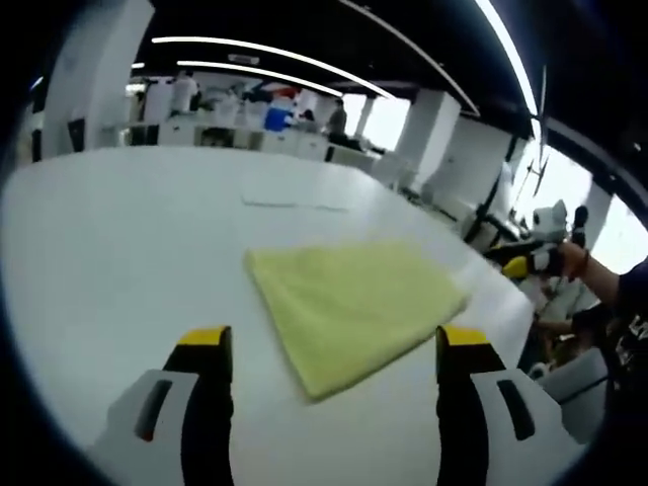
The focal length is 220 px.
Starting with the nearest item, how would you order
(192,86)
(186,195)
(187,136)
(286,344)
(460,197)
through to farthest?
(286,344), (186,195), (187,136), (192,86), (460,197)

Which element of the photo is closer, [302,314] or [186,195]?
[302,314]

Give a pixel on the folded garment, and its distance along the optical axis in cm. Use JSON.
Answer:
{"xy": [349, 304], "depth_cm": 28.7}

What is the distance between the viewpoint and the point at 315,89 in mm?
5679

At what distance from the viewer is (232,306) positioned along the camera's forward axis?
223 mm

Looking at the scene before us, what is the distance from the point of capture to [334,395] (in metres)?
0.168

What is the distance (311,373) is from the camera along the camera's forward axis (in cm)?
18.3

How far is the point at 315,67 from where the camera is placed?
4.671 m

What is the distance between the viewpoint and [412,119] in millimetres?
4006

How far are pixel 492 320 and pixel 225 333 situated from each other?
481 millimetres

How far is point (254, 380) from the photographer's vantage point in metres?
0.158

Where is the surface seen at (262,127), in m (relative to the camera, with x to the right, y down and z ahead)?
(-0.795, -1.265, 2.150)

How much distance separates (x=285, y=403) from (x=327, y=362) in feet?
0.217

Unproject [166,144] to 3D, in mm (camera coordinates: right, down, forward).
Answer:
(-1656, -931, 1526)

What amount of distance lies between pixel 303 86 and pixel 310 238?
699.9 cm

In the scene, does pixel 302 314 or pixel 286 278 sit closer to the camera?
pixel 302 314

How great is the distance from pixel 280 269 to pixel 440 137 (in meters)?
4.788

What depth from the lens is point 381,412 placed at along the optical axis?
0.517 ft
